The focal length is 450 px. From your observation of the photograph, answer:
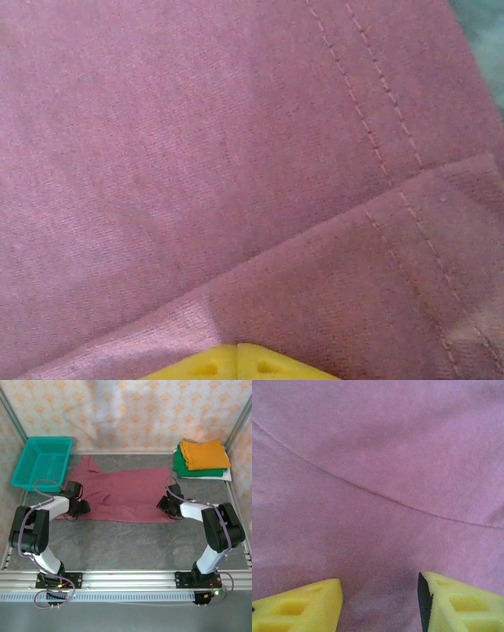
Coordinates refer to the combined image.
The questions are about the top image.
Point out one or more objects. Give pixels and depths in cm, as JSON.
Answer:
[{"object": "hem", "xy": [361, 270], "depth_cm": 8.4}]

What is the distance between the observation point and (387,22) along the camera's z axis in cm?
8.2

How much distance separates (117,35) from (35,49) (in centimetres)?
2.7

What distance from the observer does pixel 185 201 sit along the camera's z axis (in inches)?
3.90

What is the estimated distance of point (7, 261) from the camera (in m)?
0.122

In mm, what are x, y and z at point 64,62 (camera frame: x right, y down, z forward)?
(-47, -32, 112)

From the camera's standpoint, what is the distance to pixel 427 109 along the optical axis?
8.0cm

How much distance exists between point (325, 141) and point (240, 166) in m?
0.018

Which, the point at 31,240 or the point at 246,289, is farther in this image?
the point at 31,240

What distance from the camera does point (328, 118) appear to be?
86mm

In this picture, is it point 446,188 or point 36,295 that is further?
point 36,295

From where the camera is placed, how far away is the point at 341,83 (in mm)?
85

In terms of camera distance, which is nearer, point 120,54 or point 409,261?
point 409,261

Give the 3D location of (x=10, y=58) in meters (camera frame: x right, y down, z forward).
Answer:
(-0.065, -0.035, 0.119)

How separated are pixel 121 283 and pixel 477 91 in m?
0.085

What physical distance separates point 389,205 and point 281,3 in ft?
0.147

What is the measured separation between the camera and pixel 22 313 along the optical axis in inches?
4.75

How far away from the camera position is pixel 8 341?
123 millimetres
